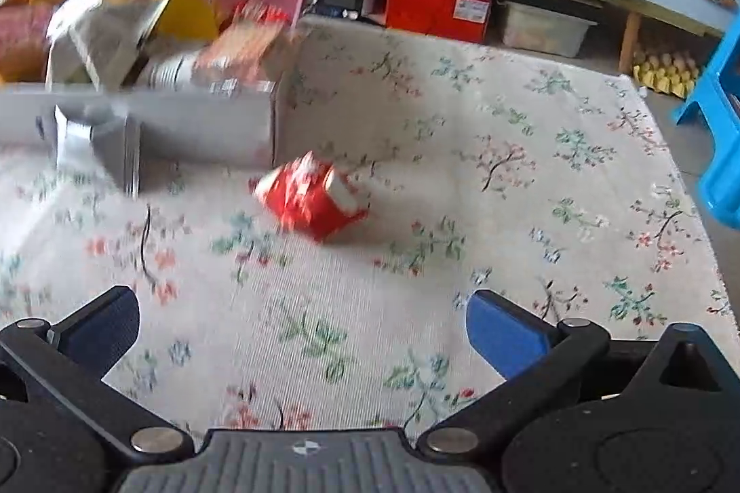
Which is closer to where the photo was taken from, the red packet near (311,199) or the blue plastic stool?
1) the red packet
2) the blue plastic stool
1
Please check if the red packet near (311,199)'s width goes beyond 3 in.
1) No
2) Yes
1
If you measured straight from the red packet near (311,199) to the blue plastic stool near (737,168) with a ruler, what would you get?
1) 5 in
2) 35 in
3) 9 in
4) 18 in
2
